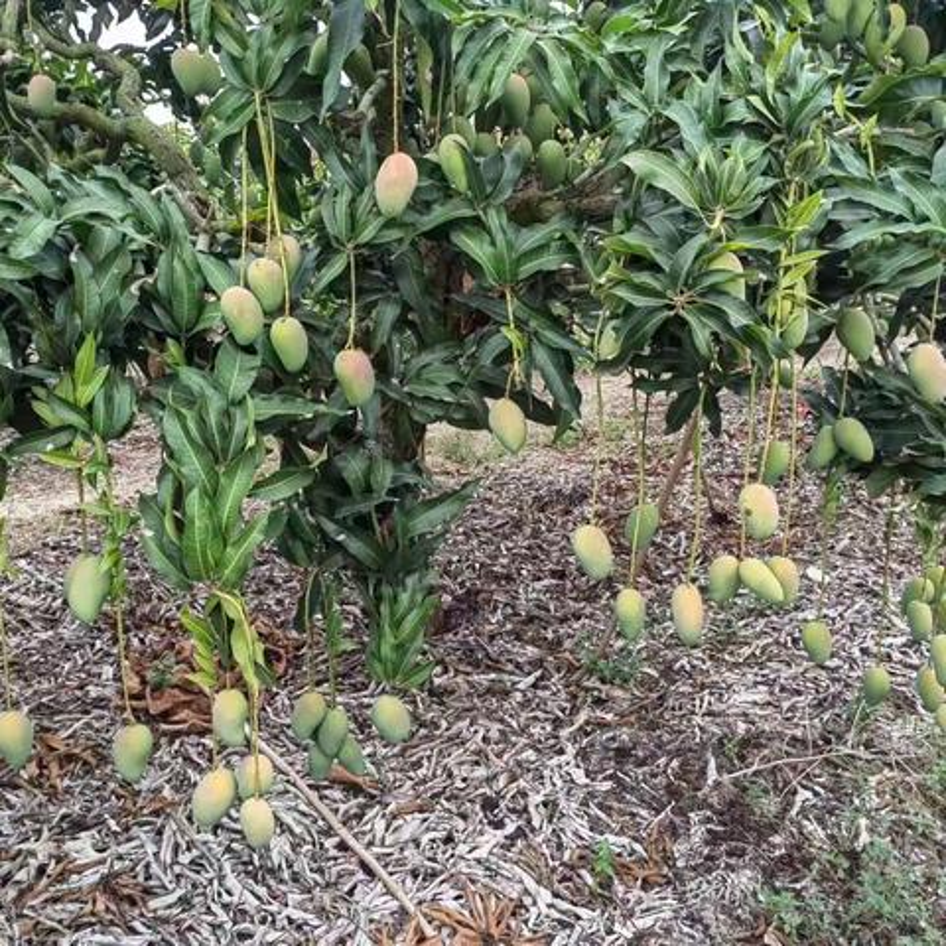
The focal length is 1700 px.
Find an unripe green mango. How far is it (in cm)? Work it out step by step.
Position in the image: (87, 588)
Edges: (85, 623), (89, 556)
Size in the image = sqrt((89 - 85)^2 + (623 - 556)^2) = 67 px
Real size: about 9.8 cm
Distance from the camera = focal length * real size / size in the image = 1700 * 9.8 / 67 = 248.7 cm
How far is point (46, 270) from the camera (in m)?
2.473
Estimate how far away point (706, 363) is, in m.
2.566
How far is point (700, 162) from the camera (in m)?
2.491
